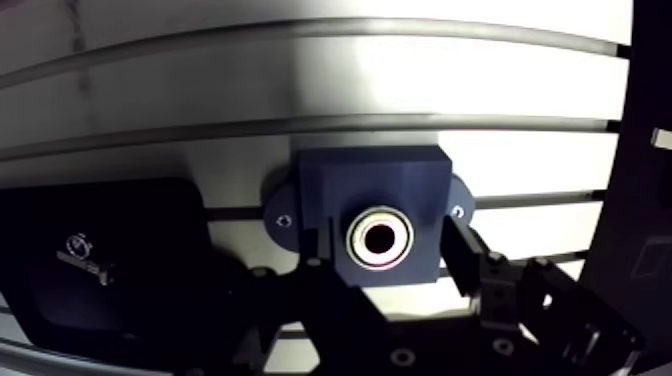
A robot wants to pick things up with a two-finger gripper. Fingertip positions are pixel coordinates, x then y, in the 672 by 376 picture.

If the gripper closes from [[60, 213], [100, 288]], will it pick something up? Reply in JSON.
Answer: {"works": true}

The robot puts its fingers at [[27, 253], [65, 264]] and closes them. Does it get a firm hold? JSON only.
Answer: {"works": false, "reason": "slips"}

